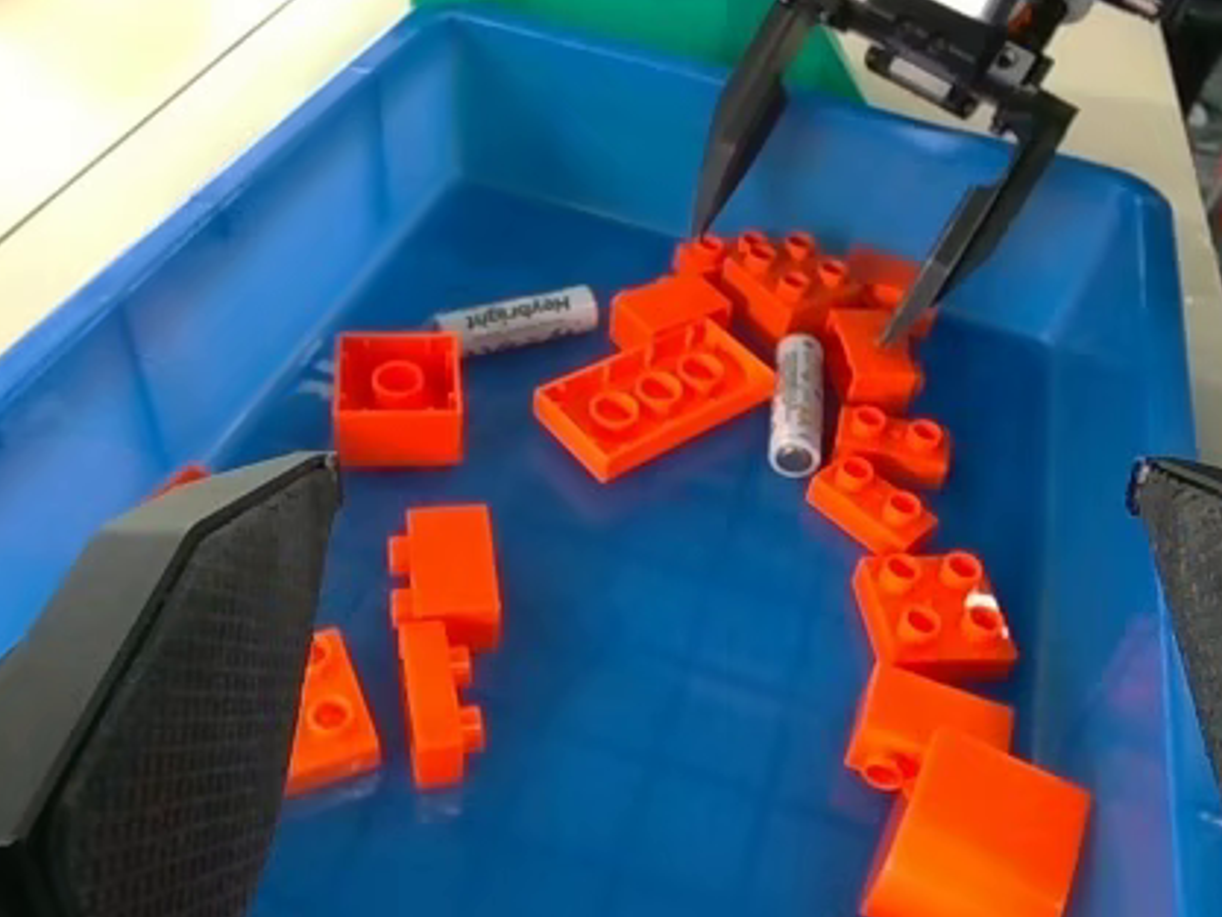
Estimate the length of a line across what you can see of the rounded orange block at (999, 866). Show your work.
Actual size ≈ 3.0 cm
Edges: (898, 818), (1065, 898)
Size in the image = √((1065 − 898)² + (898 − 818)²) = 185 px
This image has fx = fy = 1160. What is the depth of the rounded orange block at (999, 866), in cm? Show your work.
Depth = focal length × actual size / size in the image = 1160 × 3.0 / 185 = 18.8 cm
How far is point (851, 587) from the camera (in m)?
0.277
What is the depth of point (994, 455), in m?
0.320
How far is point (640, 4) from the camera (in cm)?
37.6
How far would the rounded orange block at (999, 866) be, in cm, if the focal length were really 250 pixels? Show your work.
Depth = focal length × actual size / size in the image = 250 × 3.0 / 185 = 4.1 cm
